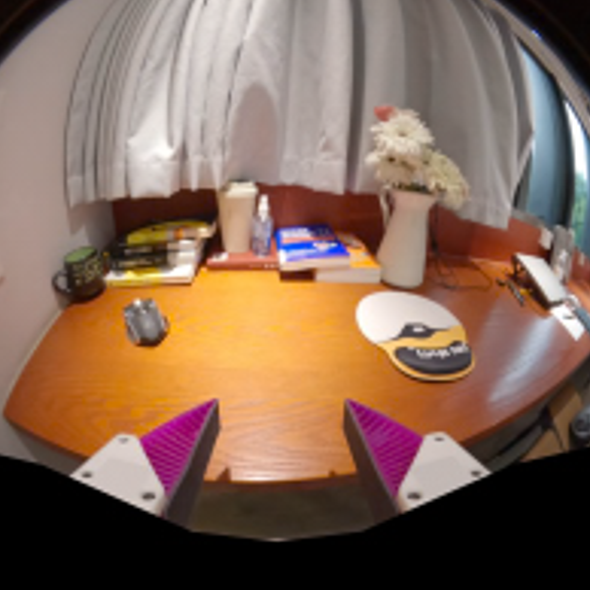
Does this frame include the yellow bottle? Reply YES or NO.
NO
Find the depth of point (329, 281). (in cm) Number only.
57.0
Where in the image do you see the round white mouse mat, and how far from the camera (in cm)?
(415, 336), 42.5 cm
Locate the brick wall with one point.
not in frame
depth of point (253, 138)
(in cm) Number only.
49.4
